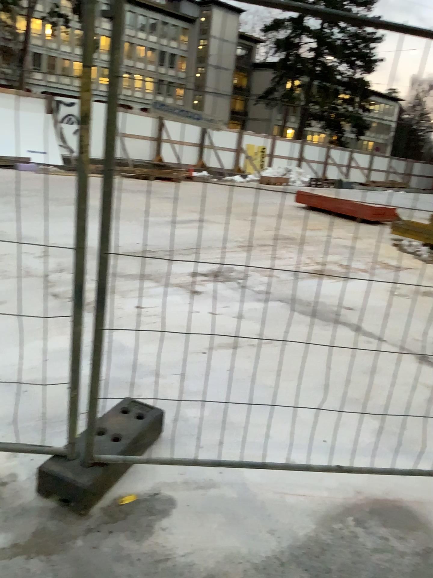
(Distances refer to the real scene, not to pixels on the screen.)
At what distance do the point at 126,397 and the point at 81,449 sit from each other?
0.52 meters

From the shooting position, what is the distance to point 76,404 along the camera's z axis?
7.11 feet

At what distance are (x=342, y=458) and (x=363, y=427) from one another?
0.26 metres

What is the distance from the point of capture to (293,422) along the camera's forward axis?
2645mm

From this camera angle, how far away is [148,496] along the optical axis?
2070 millimetres

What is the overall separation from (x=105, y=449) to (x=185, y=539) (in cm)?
54

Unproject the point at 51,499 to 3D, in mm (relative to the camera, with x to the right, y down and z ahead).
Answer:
(-668, 881, 1952)

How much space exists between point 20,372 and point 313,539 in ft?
6.16

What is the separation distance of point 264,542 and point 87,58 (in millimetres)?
1903

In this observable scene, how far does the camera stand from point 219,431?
8.50 ft

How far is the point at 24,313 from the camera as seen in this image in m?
3.62

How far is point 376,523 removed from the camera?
2094 millimetres

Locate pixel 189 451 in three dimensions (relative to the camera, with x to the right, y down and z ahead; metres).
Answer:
(-0.13, 0.86, 2.44)

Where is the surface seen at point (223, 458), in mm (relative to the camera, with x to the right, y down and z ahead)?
(38, 885, 2414)

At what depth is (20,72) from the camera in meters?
1.58

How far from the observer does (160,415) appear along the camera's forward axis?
2.52 m

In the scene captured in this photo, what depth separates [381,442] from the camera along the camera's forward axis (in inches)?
102
